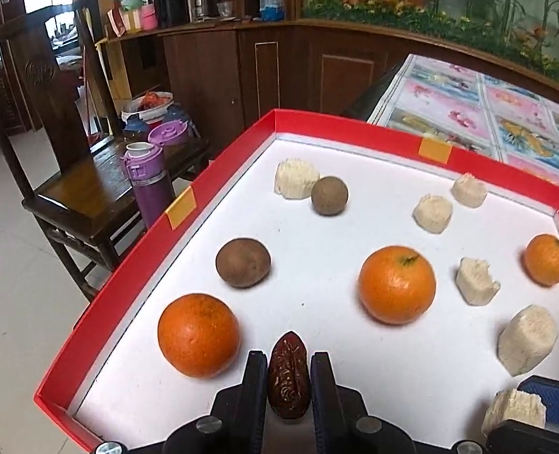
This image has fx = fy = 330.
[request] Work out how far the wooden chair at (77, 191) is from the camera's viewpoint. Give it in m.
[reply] 0.754 metres
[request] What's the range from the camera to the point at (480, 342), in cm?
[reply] 13.4 centimetres
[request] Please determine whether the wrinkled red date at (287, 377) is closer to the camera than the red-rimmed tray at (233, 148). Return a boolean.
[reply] true
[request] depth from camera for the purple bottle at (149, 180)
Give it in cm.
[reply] 46.9 centimetres
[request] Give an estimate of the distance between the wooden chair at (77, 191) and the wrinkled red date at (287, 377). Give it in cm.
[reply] 84.9 centimetres
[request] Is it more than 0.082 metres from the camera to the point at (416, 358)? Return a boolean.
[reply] true
